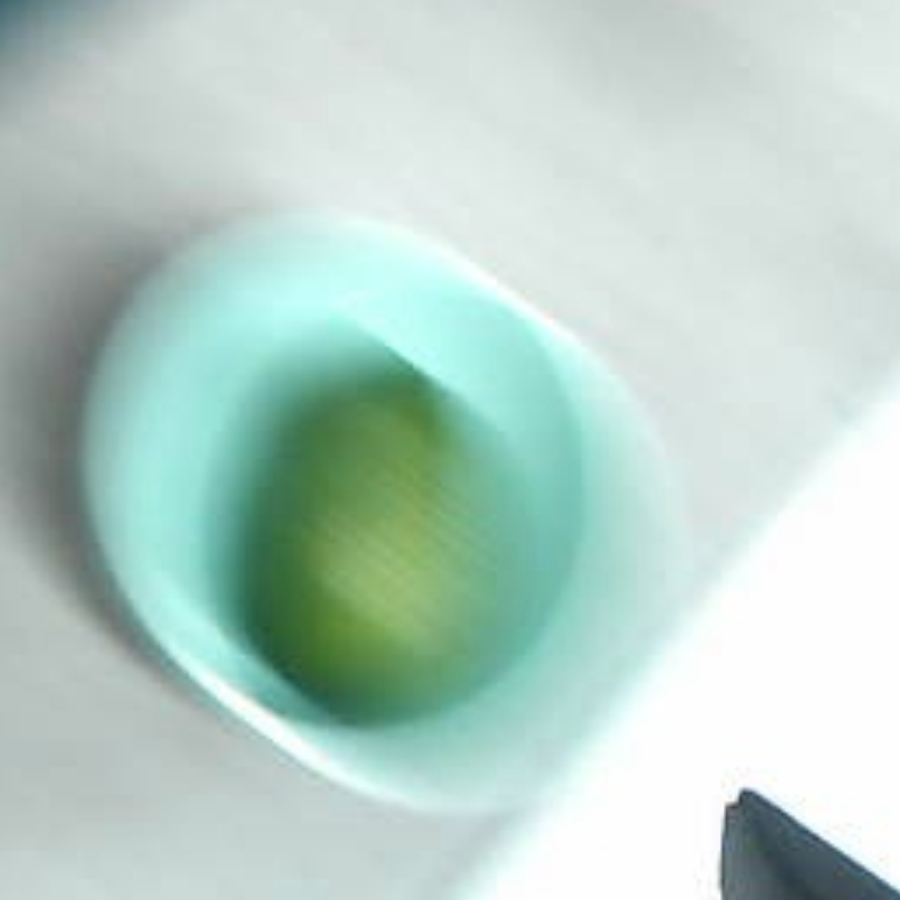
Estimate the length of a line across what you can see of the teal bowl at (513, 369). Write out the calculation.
Physical size ≈ 15.8 cm
Edge pixels: (112, 331), (622, 671)
Size in pixels = √((622 - 112)² + (671 - 331)²) = 613 px
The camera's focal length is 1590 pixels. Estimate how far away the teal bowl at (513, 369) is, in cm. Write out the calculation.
Depth = focal length × physical size / size in pixels = 1590 × 15.8 / 613 = 41.0 cm
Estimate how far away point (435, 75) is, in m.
0.442
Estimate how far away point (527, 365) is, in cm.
37.9
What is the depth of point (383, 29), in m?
0.439
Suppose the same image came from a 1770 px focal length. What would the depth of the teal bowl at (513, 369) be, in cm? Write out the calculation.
Depth = focal length × physical size / size in pixels = 1770 × 15.8 / 613 = 45.6 cm
